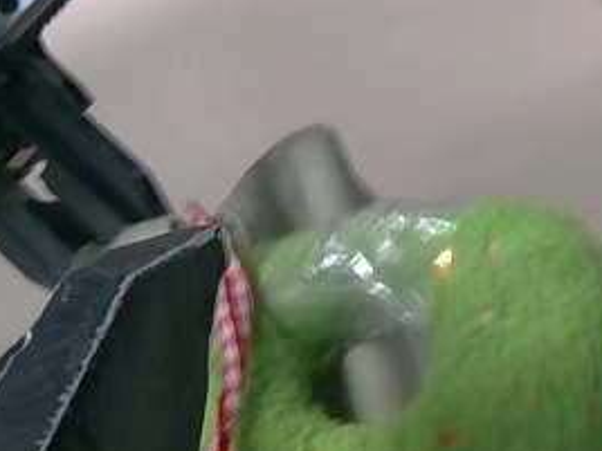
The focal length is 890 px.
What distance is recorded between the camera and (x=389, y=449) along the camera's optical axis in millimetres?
134

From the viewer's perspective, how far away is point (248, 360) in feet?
0.519

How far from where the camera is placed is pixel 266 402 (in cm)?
15.5

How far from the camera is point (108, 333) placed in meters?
0.074

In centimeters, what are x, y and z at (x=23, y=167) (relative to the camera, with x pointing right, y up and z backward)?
(-7.2, 1.6, -24.9)

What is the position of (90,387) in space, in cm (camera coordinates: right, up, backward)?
(-1.5, -1.2, -7.0)

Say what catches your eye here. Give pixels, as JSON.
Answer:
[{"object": "keychain", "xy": [479, 398]}]

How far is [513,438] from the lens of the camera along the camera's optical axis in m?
0.124

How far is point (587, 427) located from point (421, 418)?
2.4 centimetres

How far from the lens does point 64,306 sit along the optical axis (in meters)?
0.078

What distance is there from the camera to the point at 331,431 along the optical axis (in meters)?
0.144

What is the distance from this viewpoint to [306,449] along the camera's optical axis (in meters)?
0.146
